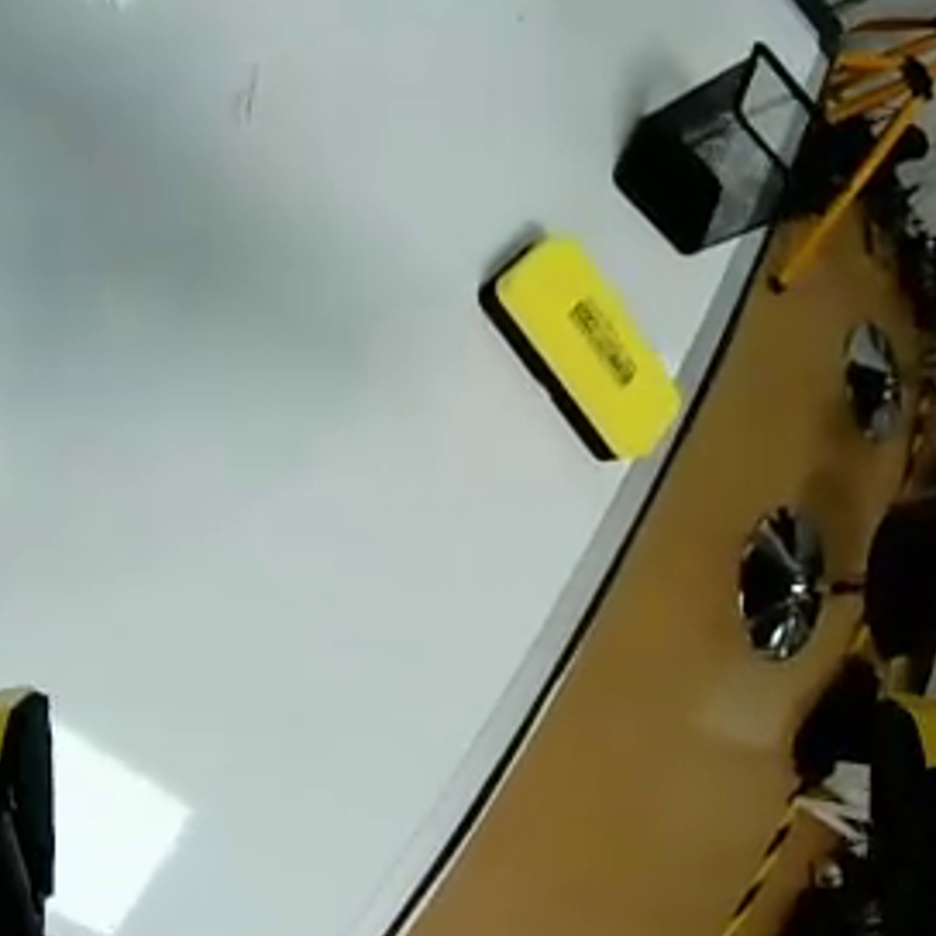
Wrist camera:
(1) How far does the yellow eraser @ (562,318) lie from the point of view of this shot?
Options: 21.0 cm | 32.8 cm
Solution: 32.8 cm
